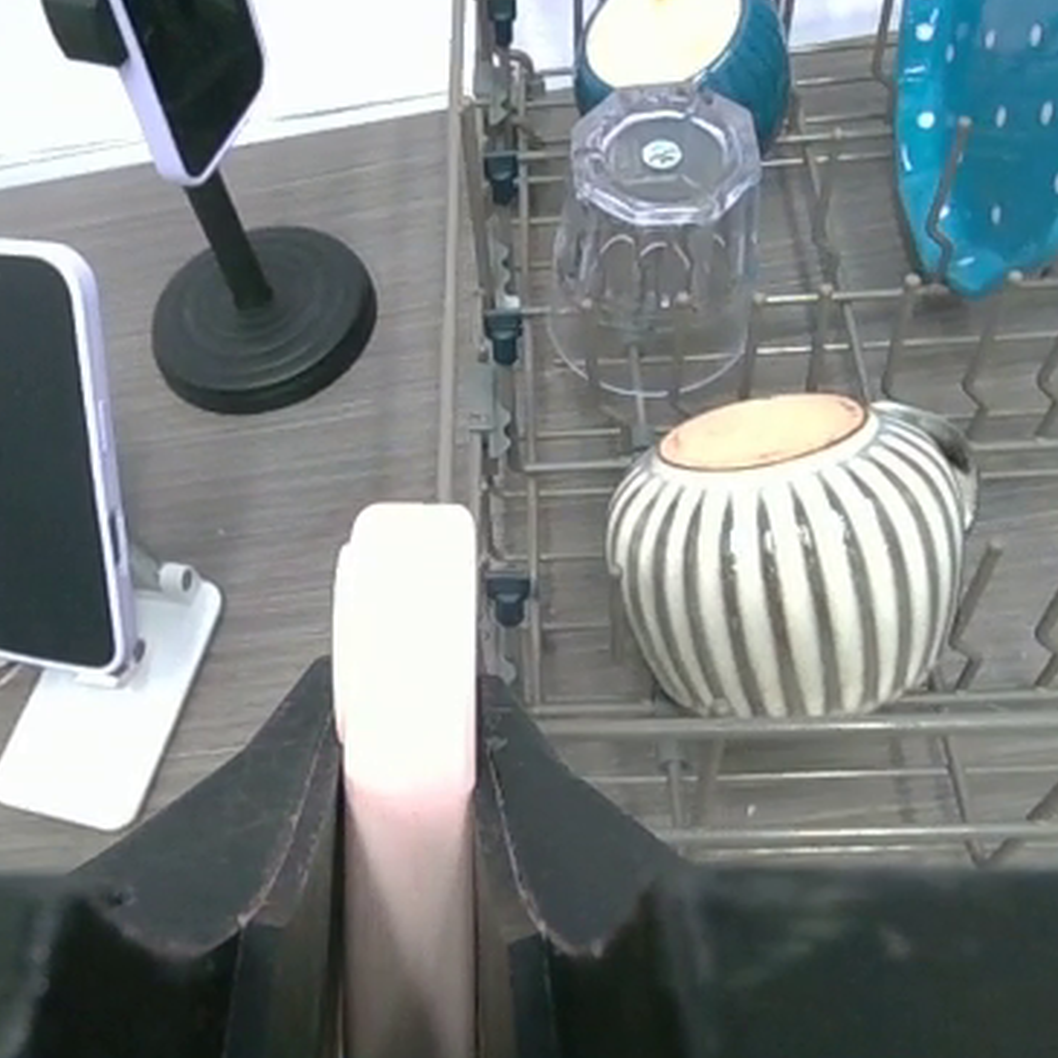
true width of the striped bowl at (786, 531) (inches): 3.8
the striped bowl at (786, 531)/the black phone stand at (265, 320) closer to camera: striped bowl
